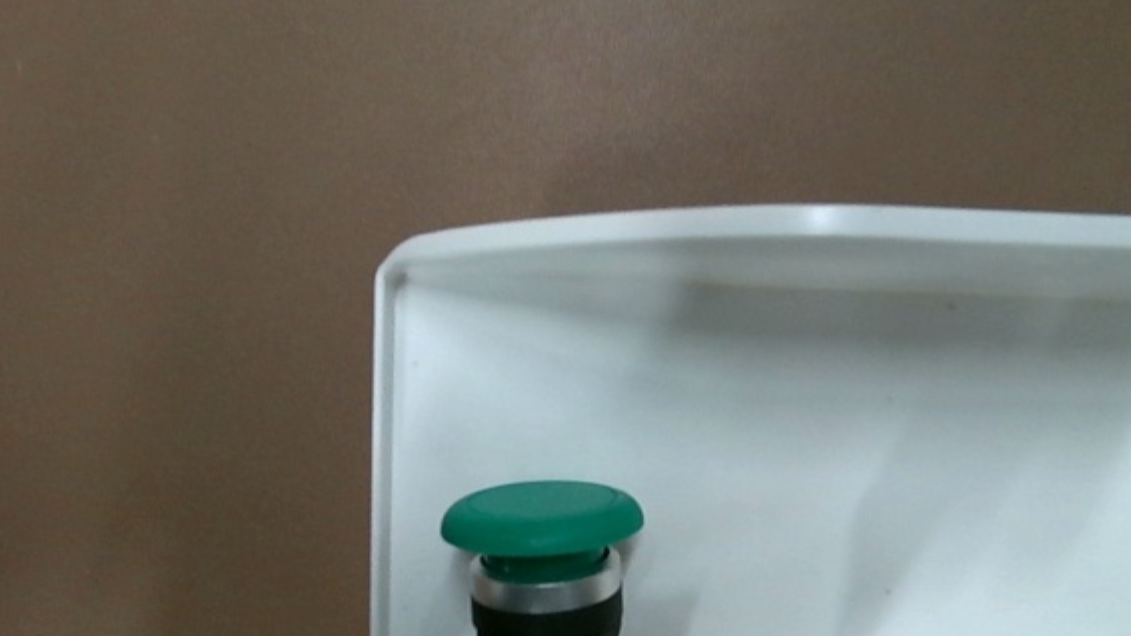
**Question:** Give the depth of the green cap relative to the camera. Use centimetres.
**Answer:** I'd say 14 centimeters.

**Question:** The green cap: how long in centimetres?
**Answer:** Somewhere around 4 centimeters.

